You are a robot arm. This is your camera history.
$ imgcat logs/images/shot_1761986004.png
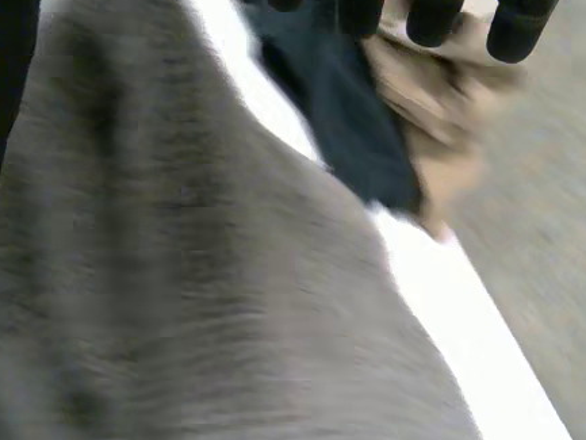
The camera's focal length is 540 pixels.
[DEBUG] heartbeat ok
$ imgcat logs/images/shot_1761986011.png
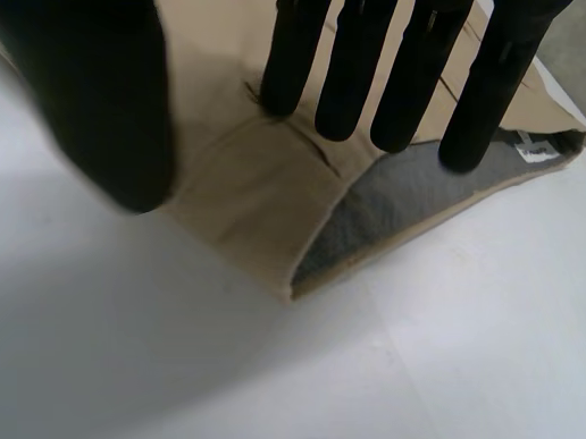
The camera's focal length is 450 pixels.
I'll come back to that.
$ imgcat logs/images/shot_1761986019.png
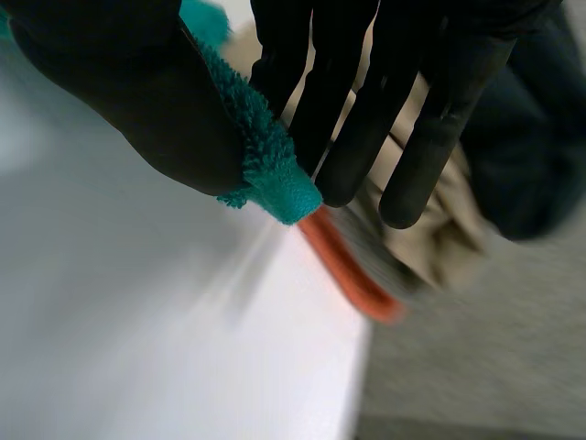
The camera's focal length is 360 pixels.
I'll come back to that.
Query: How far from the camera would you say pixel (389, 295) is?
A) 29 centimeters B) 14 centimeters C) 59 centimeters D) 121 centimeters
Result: A) 29 centimeters
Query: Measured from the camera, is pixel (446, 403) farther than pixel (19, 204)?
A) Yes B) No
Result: A) Yes
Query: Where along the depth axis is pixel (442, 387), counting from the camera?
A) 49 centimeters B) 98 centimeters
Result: B) 98 centimeters
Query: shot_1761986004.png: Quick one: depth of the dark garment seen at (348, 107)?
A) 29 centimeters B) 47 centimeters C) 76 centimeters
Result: B) 47 centimeters
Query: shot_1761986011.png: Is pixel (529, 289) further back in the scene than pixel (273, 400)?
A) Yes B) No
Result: A) Yes
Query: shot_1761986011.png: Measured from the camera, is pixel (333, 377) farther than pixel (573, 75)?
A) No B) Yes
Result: A) No
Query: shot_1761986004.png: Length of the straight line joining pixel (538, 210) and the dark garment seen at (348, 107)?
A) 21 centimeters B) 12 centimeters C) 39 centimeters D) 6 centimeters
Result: C) 39 centimeters
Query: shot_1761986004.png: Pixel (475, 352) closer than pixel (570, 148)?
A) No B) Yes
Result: B) Yes
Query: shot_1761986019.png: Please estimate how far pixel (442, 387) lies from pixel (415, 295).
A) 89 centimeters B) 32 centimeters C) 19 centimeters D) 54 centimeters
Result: A) 89 centimeters
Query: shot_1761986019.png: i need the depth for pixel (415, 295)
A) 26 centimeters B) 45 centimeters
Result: A) 26 centimeters
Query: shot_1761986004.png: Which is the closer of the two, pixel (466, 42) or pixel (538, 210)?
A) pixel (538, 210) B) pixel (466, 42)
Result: B) pixel (466, 42)
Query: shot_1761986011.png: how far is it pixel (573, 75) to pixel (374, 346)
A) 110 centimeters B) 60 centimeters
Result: B) 60 centimeters
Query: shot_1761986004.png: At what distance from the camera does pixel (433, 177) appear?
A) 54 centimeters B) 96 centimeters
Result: A) 54 centimeters
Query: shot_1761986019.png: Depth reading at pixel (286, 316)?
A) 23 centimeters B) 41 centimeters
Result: A) 23 centimeters
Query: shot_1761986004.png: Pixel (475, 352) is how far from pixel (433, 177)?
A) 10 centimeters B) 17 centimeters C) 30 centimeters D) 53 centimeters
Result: B) 17 centimeters
